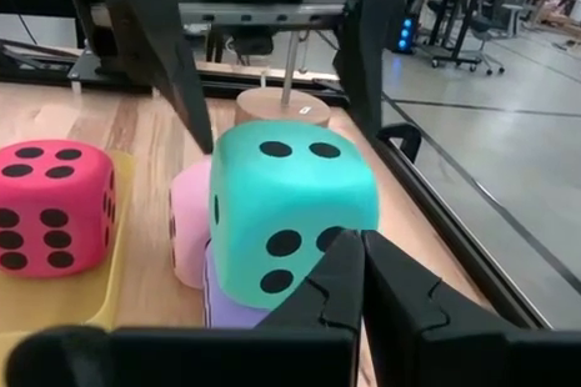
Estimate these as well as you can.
Would the hand remain short of the purple die seen at [234, 308] following a 18 centimeters forward move along its axis?
no
From the fingertips, how far forward (along the gripper axis) is the pink die seen at [186, 240]? I need it in centimeters. Use a full sentence.
Projected onto the approach axis, the distance from the fingertips to the pink die seen at [186, 240] comes to 15.6 centimeters.
Work out how far left or right the purple die seen at [234, 308] is from the claw. I need it in centimeters. Use a full sentence.
Centering the tool tip on the purple die seen at [234, 308] calls for a sideways translation of 6.0 centimeters to the left.
Would the cyan die seen at [284, 206] remain out ahead of the end effector after it moves 20 centimeters forward?
no
How should I move, left or right, to get my gripper in line with the pink die seen at [186, 240]? Use a full sentence.
The pink die seen at [186, 240] is positioned to the gripper's left.
tool tip to the red die seen at [43, 206], distance please
I need it in centimeters. Use a full sentence.
Distance from the claw tips to the red die seen at [43, 206] is estimated at 25.5 centimeters.
Up or down relative to the camera picture to get the arm pointing at the purple die seen at [234, 308]? Use a full sentence.
Going by the hand-eye camera, the hand must shift toward the purple die seen at [234, 308] down.
